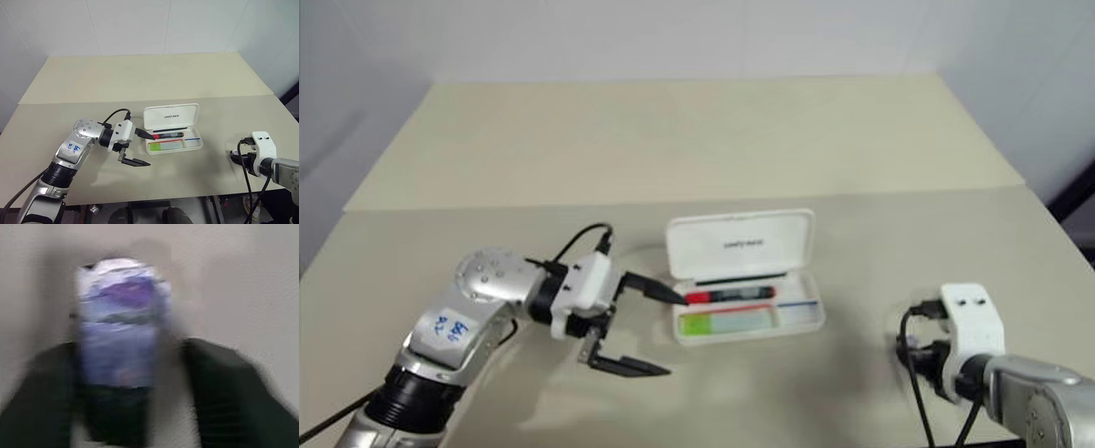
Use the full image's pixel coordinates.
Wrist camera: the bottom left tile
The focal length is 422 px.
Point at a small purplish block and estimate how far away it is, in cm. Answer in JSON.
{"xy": [122, 312], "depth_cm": 8.9}
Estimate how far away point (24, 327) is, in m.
0.120
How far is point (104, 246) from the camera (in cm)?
11.9
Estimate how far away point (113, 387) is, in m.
0.090
